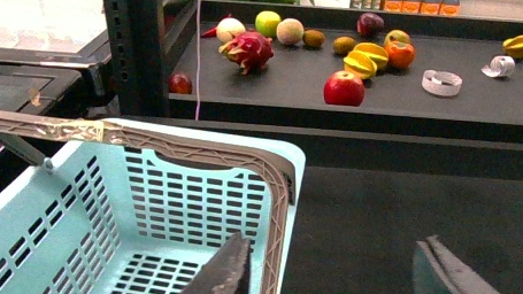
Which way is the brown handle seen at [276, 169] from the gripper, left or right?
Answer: left
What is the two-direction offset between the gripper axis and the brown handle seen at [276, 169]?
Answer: 18 mm to the left; 108 mm down
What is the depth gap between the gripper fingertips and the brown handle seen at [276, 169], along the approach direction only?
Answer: approximately 214 mm
